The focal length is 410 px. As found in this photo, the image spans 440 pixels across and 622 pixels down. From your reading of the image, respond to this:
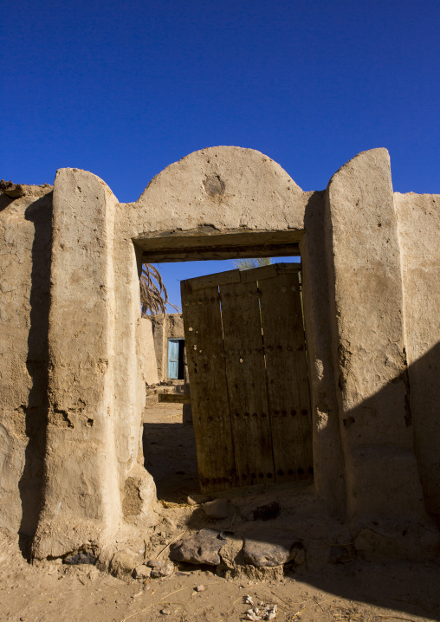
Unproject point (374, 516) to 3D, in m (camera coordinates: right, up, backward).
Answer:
(0.94, -1.25, -2.51)

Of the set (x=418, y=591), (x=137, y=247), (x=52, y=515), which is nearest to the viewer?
(x=418, y=591)

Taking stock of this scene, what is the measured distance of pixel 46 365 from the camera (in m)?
2.86

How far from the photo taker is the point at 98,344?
280cm

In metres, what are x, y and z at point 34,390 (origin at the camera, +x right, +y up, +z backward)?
(-1.28, -0.55, -2.85)

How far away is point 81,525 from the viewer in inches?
102

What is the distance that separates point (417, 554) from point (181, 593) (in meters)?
1.36

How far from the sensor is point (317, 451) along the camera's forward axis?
2.79m

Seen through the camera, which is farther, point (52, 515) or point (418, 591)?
point (52, 515)

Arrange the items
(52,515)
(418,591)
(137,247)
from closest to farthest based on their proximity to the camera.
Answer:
(418,591), (52,515), (137,247)

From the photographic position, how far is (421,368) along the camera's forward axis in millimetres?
2742

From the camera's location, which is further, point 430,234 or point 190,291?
point 190,291

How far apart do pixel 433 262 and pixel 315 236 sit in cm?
83

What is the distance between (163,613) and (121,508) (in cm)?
79

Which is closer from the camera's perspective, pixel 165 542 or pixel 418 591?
pixel 418 591

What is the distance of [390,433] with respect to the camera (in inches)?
103

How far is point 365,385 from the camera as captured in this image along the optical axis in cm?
267

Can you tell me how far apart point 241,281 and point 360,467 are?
1.69 m

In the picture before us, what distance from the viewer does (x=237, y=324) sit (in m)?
3.47

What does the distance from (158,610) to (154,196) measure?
2553 millimetres

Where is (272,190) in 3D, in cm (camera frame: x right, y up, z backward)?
(38, 87, -299)

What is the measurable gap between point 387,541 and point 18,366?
261 cm

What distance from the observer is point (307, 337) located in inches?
123
